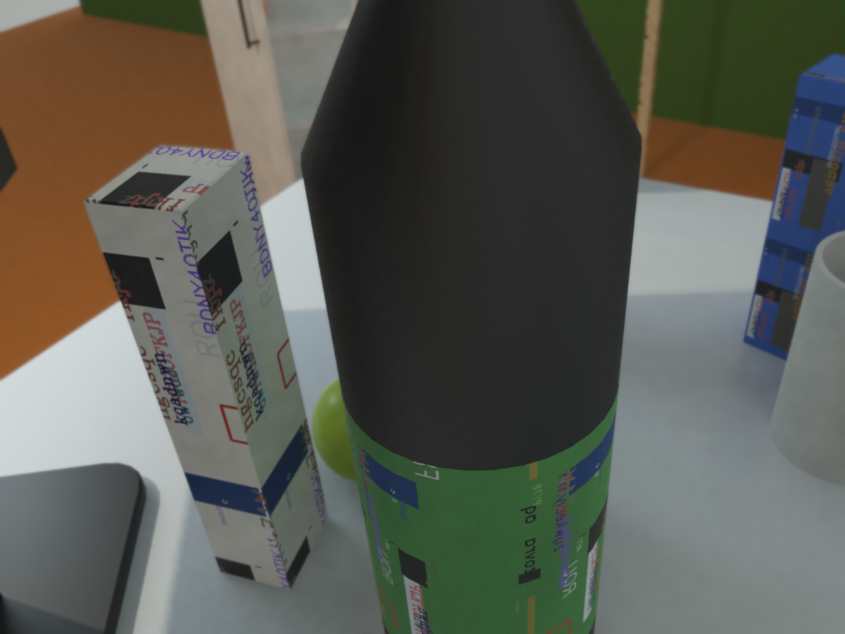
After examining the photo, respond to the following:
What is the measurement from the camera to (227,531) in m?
0.36

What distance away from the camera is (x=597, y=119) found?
0.18 metres

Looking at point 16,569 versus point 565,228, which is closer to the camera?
point 565,228

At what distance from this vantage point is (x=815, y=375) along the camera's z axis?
374 mm

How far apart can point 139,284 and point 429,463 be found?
129 mm

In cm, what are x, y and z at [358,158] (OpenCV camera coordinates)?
(-1.4, -3.6, 17.6)

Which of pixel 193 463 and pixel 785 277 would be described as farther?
pixel 785 277

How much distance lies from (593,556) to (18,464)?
34.5cm

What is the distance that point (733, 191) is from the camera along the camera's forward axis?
2.43 meters

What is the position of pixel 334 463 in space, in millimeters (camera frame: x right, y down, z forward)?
(-44, 74, 395)

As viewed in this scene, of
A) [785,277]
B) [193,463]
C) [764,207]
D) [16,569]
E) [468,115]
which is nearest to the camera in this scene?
[468,115]

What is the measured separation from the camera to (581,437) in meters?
0.22

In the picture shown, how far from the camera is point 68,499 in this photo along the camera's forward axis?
1.354ft

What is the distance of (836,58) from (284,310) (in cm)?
37.1

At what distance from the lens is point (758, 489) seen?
1.301 feet

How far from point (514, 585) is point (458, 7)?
17.2 cm

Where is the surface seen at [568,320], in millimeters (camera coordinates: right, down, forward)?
(36, 1, 191)

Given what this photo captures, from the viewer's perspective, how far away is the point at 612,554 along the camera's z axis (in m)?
0.37

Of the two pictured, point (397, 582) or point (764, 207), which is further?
point (764, 207)

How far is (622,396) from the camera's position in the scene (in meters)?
0.46

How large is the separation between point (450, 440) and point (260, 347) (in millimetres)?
127

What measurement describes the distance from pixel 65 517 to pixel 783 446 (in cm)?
37.6

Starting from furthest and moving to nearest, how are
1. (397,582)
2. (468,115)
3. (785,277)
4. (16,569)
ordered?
(785,277)
(16,569)
(397,582)
(468,115)
